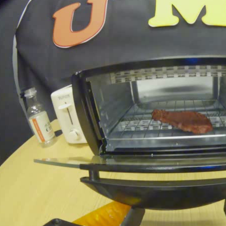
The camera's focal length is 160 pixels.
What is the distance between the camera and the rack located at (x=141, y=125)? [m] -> 0.335 metres.
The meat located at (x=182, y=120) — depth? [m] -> 0.271 metres.
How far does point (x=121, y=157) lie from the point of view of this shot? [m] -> 0.282 metres.
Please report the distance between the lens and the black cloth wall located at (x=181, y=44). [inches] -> 20.1 inches.
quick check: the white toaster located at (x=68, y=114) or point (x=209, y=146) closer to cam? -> Point (x=209, y=146).
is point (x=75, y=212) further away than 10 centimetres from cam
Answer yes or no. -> Yes.
